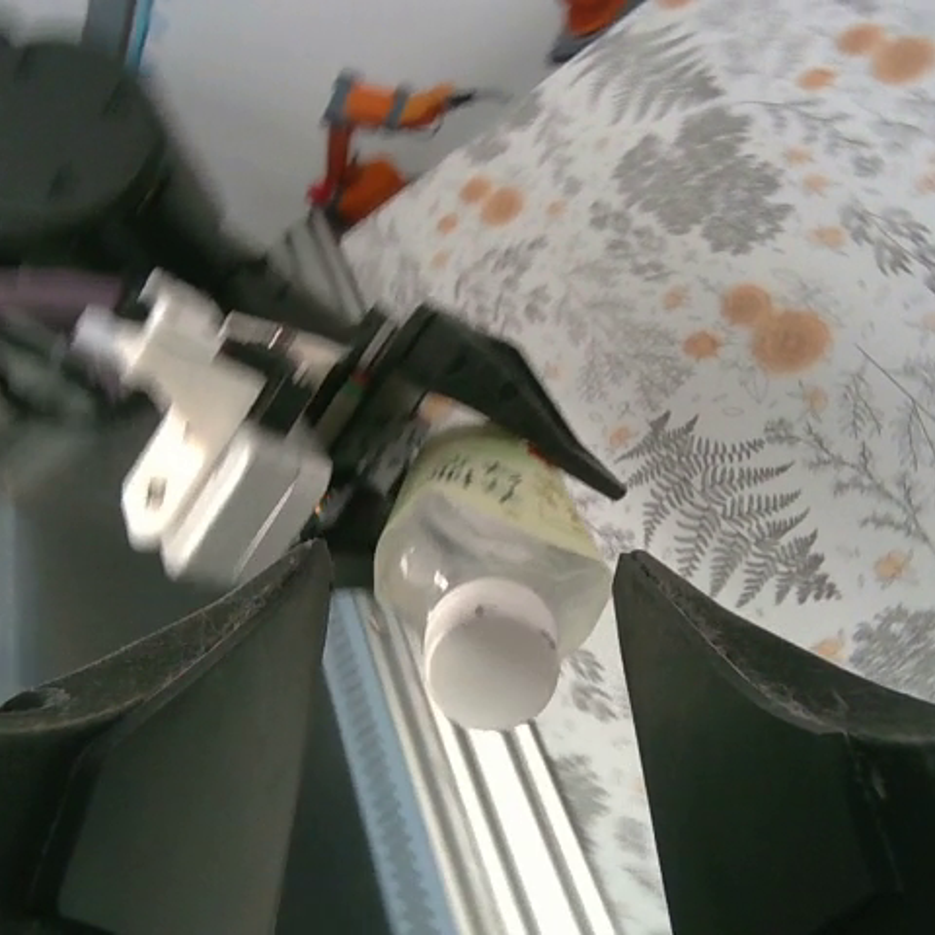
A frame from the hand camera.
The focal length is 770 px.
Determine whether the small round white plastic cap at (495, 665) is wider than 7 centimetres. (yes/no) No
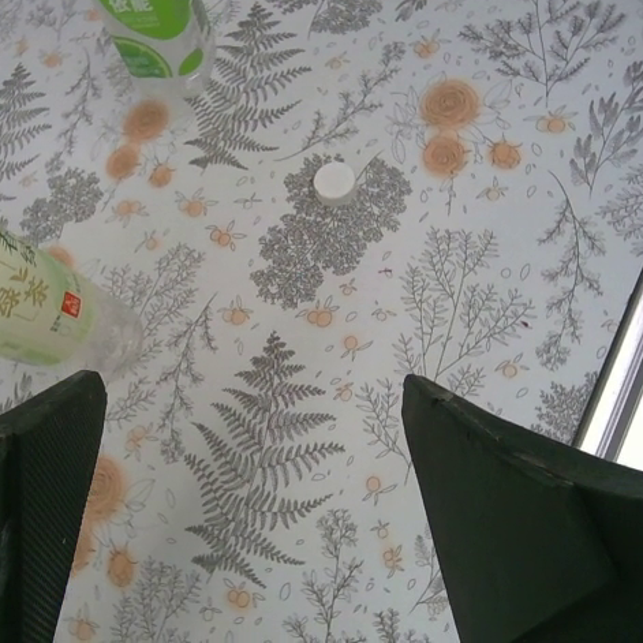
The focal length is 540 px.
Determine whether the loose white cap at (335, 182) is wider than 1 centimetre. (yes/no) Yes
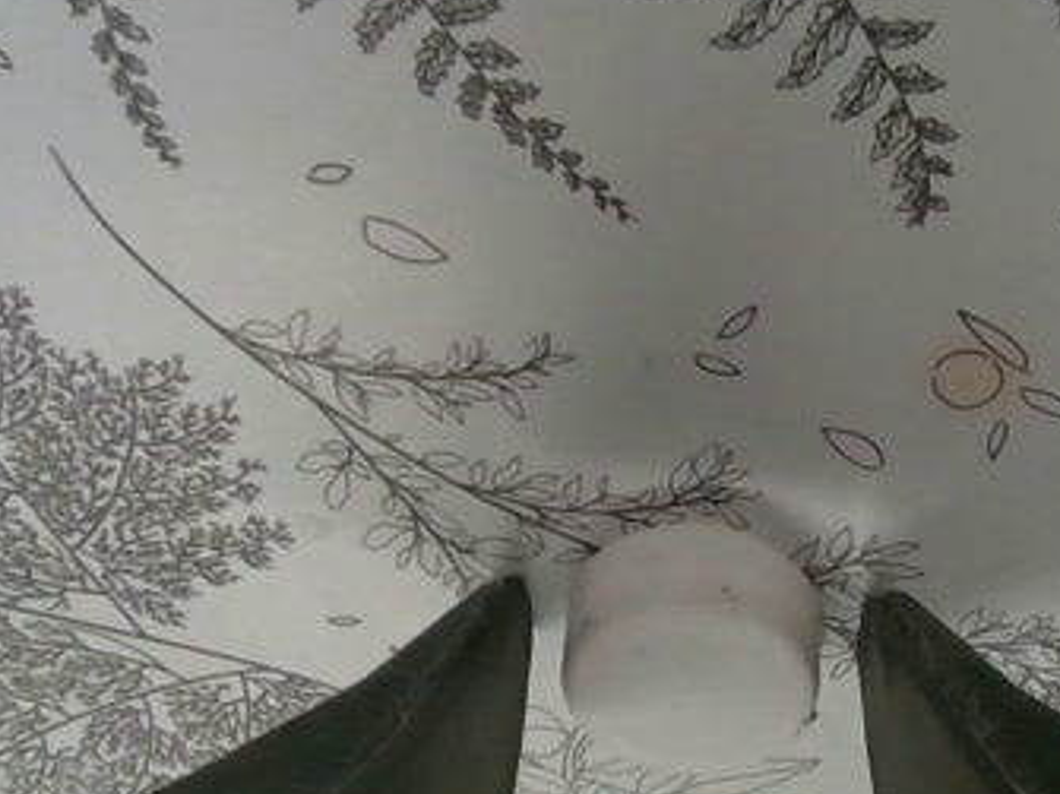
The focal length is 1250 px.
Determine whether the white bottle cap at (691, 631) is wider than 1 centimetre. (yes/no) Yes
